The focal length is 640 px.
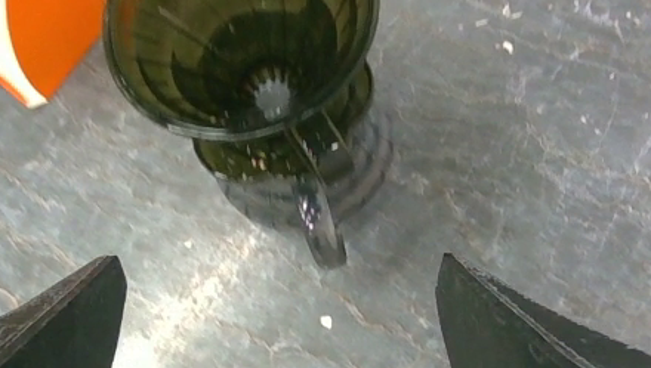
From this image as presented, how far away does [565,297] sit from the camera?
36.2 cm

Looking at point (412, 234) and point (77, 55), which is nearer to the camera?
point (412, 234)

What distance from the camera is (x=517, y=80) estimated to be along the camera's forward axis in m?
0.401

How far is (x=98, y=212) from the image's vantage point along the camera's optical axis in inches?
16.06

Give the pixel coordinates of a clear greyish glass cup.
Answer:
(355, 163)

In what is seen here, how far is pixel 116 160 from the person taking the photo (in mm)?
416

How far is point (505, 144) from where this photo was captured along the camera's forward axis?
39.1 cm

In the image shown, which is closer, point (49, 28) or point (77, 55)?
point (49, 28)

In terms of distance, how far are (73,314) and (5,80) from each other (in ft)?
1.265

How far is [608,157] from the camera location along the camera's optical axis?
1.252 feet

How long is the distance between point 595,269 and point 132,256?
0.275m

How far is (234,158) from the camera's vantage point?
0.981 ft

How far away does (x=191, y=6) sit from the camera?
0.905ft

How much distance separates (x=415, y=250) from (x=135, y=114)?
0.205 meters

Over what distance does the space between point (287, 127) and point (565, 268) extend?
0.216m

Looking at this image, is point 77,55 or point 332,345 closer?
point 332,345

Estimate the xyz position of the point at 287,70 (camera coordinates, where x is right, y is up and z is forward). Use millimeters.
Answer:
(-19, 55, 308)

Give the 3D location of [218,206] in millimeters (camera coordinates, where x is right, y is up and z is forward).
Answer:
(-68, -14, 399)
